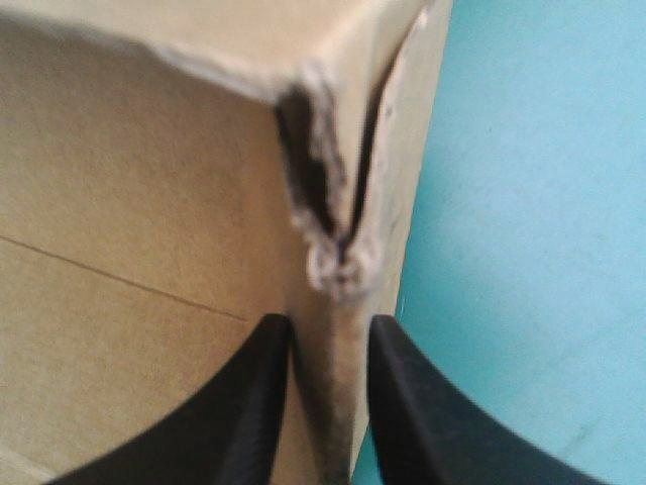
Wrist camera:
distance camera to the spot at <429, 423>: 8 cm.
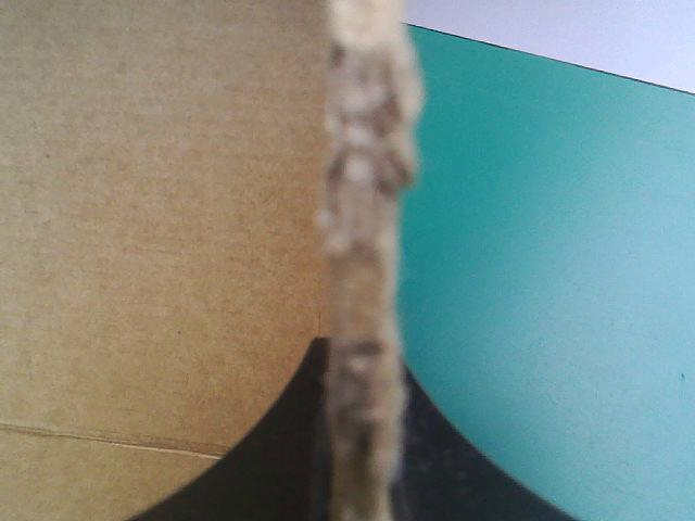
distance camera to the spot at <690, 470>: 32 cm.
